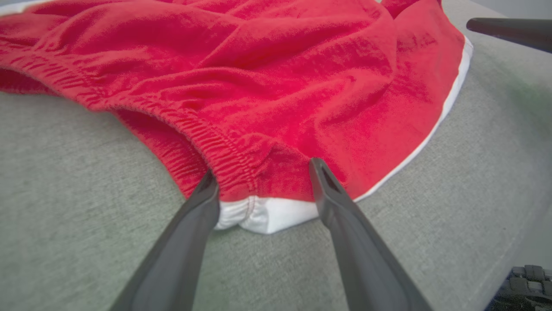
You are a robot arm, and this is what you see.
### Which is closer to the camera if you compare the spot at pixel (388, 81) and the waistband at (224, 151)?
The waistband at (224, 151).

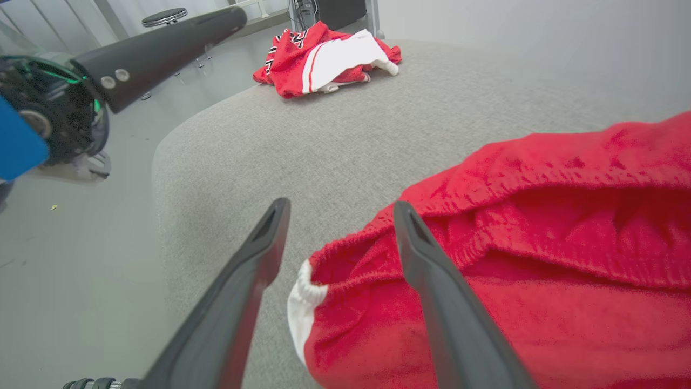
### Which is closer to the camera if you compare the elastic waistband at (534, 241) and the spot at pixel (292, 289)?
The elastic waistband at (534, 241).

